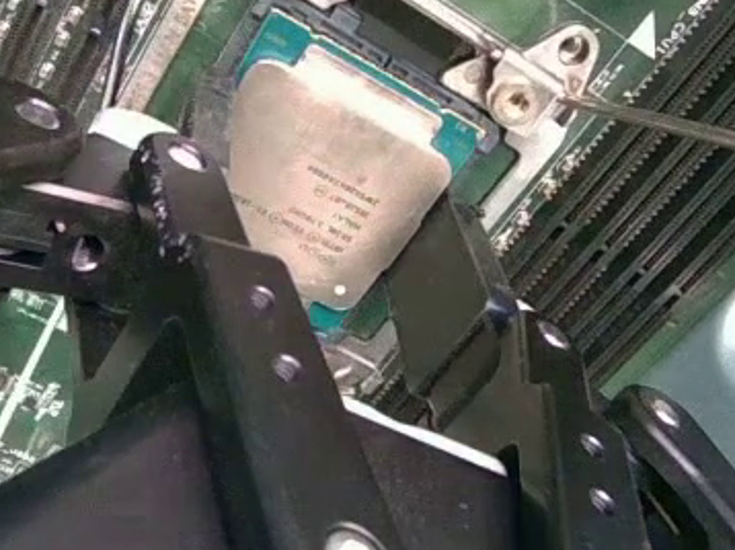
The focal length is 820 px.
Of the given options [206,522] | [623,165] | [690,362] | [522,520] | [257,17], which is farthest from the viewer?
[690,362]

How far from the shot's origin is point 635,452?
4.45 inches

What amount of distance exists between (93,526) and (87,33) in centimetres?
10.5

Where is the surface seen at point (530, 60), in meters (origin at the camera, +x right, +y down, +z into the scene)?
(0.030, -0.039, 0.150)

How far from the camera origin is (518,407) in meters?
0.11

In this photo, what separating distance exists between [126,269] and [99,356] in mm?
12

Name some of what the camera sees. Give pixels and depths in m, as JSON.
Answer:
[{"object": "thin socket lever", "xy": [733, 138], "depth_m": 0.116}, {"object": "cpu", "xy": [339, 177], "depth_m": 0.147}]

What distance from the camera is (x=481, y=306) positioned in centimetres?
12.7

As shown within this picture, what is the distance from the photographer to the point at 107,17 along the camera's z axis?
13.8 cm

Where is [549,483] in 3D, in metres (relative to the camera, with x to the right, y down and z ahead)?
(0.019, 0.021, 0.089)

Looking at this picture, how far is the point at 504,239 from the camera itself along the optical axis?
17.1 cm

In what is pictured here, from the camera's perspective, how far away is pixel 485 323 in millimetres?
126

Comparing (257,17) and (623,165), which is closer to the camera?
(257,17)

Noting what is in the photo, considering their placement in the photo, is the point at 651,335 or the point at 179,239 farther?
the point at 651,335

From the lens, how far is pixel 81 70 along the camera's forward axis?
143 millimetres

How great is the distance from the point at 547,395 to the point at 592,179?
7.2 centimetres

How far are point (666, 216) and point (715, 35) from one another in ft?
0.12

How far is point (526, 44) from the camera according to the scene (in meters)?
0.15
